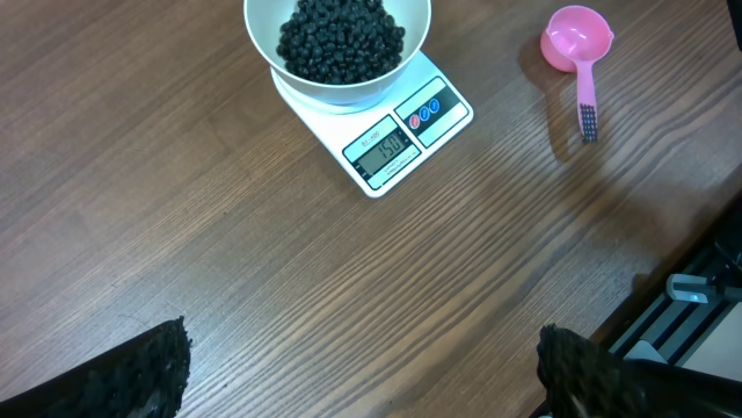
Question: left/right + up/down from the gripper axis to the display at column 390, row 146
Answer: 1.8cm to the right, 4.3cm down.

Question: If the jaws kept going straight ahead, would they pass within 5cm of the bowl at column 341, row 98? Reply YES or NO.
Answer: YES.

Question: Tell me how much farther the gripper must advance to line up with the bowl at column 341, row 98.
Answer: 28.8cm.

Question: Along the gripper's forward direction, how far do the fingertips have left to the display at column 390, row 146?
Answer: 31.5cm.

